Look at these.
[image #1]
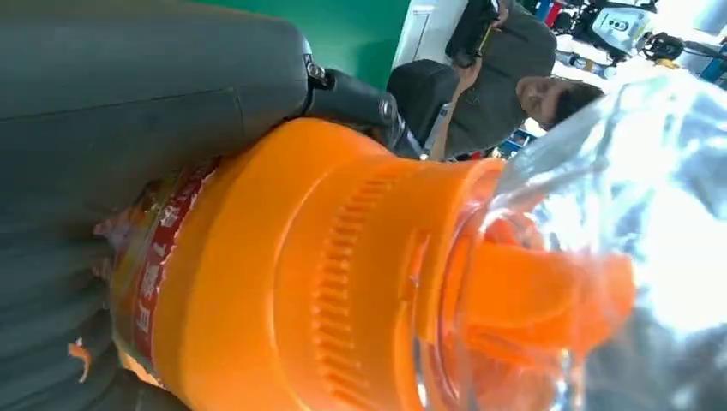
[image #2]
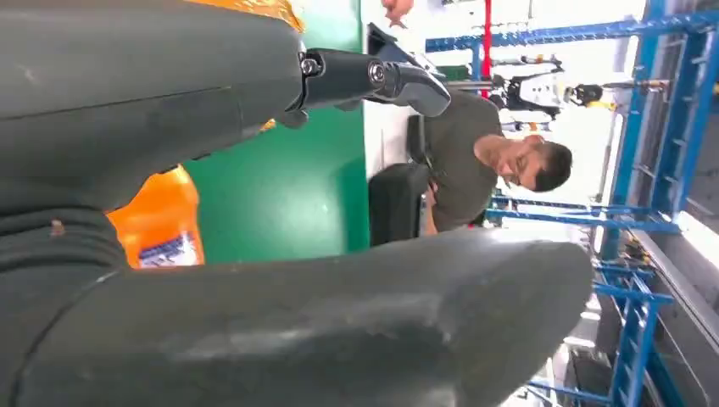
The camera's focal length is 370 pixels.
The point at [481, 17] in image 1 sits 99.5 cm from the camera.
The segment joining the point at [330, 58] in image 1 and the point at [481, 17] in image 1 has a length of 67.7 cm.
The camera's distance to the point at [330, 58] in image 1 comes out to 51.6 cm.
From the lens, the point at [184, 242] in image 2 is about 29.0 cm away.
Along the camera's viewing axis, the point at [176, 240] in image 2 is 28.1 cm out.
